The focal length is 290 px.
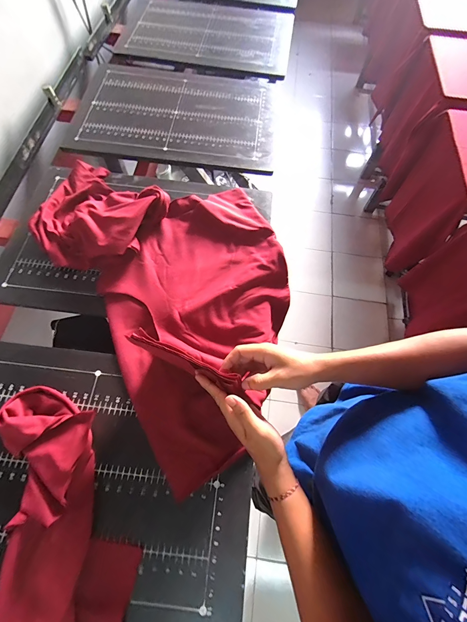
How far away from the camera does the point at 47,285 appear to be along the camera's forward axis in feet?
2.04

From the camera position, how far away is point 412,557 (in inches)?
8.78

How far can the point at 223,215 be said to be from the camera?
0.68 meters

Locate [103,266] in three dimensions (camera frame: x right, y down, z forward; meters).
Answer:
(-0.289, -0.100, 0.636)

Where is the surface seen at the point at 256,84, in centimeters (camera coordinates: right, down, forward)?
(7.8, -77.2, 97.0)

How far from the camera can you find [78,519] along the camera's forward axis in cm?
46.7

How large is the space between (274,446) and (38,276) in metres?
0.60

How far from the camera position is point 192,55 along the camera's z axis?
102.0cm

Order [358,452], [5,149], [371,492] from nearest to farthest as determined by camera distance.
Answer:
[371,492], [358,452], [5,149]

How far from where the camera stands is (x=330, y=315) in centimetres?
166.5

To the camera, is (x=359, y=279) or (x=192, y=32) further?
(x=359, y=279)

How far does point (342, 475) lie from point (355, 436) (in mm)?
62

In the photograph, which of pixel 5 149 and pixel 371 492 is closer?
pixel 371 492

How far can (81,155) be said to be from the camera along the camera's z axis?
2.712ft

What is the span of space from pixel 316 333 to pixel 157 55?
1407 mm

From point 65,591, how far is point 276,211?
2.00 meters

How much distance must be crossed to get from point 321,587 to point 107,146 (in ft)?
3.39

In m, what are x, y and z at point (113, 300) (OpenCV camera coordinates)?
(-0.254, -0.022, 0.604)

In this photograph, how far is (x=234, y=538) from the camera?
0.45 meters

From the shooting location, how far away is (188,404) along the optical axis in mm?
520

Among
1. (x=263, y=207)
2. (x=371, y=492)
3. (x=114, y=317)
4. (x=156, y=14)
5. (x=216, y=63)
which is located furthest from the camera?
(x=156, y=14)

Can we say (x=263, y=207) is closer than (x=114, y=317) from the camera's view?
No

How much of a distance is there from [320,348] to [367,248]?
76.1 centimetres
